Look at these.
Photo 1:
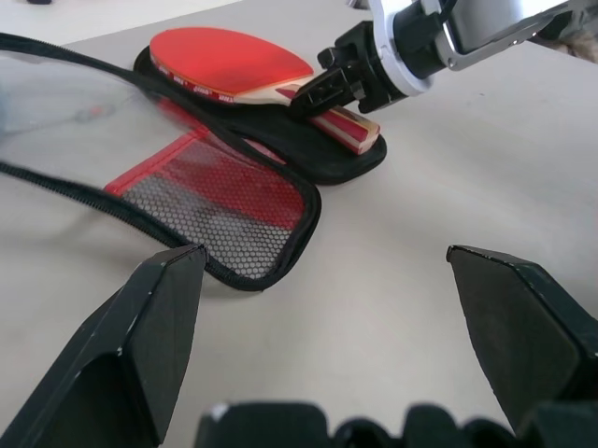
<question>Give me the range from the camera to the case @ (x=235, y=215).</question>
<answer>0.218 m</answer>
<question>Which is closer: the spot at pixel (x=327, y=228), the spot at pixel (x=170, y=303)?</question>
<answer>The spot at pixel (x=170, y=303)</answer>
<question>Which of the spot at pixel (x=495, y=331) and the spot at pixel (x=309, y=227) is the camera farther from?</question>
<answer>The spot at pixel (x=309, y=227)</answer>
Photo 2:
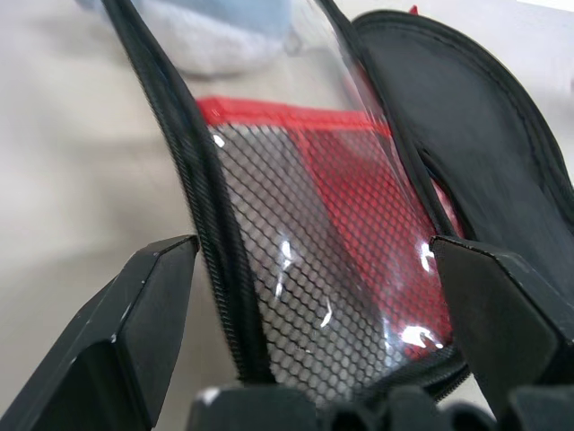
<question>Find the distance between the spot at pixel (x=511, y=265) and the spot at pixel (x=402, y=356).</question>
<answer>0.056 m</answer>
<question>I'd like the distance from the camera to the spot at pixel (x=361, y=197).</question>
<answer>0.145 m</answer>
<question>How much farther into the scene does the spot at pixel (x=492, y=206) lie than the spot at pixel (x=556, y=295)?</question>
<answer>0.141 m</answer>
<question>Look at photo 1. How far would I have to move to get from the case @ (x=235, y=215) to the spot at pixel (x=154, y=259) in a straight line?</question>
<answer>0.140 m</answer>
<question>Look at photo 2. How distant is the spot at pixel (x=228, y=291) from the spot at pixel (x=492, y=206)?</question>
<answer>0.180 m</answer>
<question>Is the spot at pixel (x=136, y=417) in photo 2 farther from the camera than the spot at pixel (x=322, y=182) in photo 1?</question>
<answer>No</answer>
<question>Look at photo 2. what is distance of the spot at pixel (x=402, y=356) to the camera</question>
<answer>0.116 m</answer>
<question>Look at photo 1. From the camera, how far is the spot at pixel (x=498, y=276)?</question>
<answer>0.080 m</answer>
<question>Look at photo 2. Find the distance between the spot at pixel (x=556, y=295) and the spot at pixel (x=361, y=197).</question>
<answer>0.084 m</answer>
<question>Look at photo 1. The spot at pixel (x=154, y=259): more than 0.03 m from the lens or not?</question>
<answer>Yes</answer>
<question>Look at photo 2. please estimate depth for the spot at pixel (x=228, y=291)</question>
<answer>0.091 m</answer>
